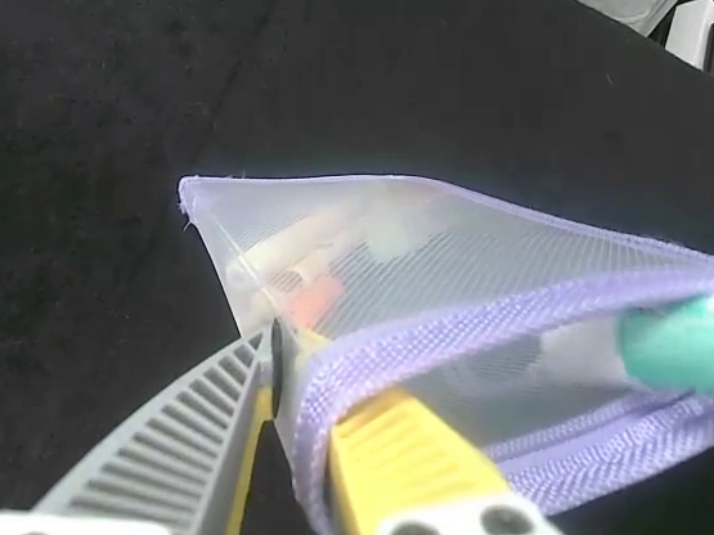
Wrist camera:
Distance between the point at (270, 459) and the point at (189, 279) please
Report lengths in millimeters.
89 mm

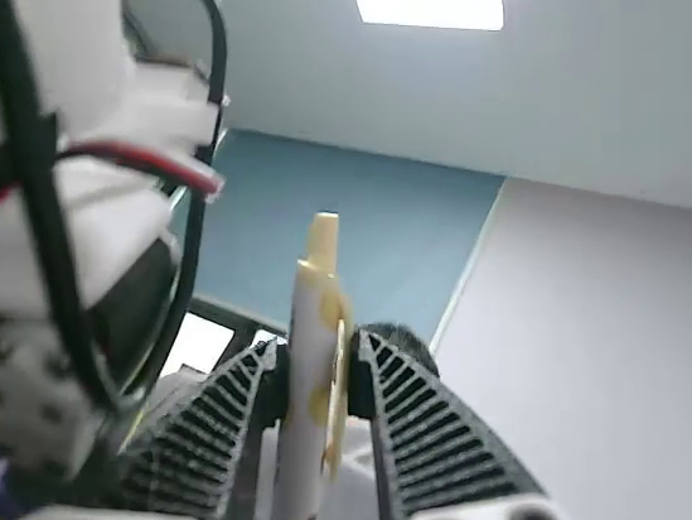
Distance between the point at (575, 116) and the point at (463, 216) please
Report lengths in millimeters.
676 mm

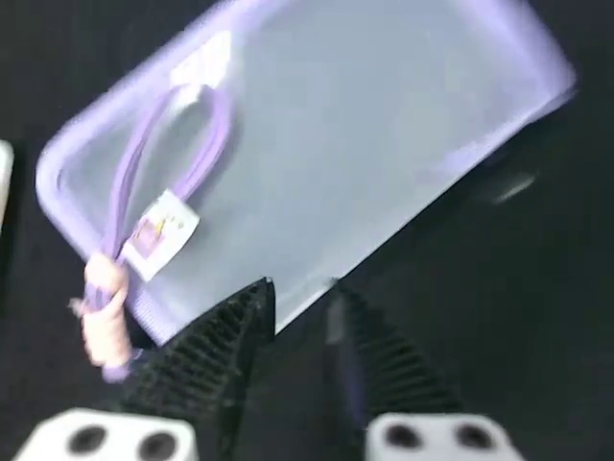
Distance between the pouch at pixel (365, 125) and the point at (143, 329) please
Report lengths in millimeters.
142 mm

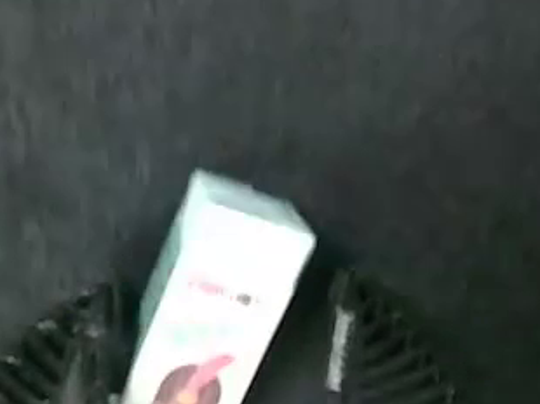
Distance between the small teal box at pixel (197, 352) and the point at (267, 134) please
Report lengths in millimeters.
33 mm

